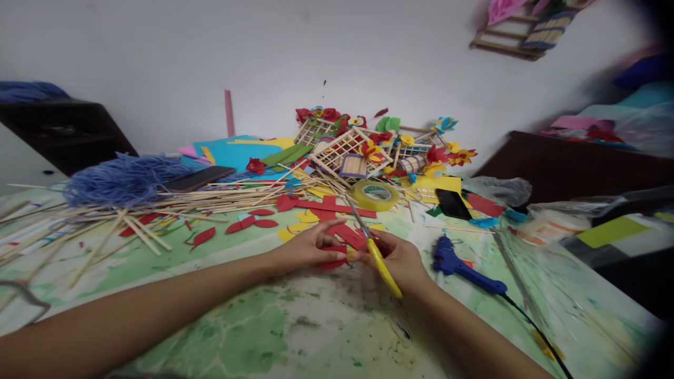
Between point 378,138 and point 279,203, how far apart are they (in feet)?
1.47

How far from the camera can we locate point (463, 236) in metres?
0.40

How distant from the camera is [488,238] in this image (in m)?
0.41

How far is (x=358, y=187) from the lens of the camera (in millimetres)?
462

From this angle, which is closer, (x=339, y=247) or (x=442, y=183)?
(x=339, y=247)

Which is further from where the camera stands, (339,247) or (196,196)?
(196,196)

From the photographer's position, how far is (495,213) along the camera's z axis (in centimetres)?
52.4

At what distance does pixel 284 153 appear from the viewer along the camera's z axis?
58.4 cm

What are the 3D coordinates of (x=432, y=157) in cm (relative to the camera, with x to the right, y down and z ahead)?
(32.3, -15.3, 57.1)

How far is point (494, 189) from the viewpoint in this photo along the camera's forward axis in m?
0.60

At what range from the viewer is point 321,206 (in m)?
0.42

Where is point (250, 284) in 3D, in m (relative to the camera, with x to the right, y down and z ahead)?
(-0.122, 0.170, 0.226)

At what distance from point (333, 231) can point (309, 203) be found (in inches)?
4.69

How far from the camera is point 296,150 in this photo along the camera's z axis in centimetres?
61.6

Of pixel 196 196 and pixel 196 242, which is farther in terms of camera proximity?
pixel 196 196

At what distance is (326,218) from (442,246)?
0.843 feet

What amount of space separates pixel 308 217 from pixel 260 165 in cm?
24.7

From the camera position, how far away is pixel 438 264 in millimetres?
308

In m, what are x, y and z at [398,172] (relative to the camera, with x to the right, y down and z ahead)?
(0.225, -0.093, 0.627)

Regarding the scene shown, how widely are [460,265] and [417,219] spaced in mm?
158

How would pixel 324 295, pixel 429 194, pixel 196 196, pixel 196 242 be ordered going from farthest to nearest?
1. pixel 429 194
2. pixel 196 196
3. pixel 196 242
4. pixel 324 295

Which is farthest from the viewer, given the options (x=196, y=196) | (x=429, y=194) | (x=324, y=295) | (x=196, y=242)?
(x=429, y=194)

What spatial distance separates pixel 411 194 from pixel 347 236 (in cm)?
31.6
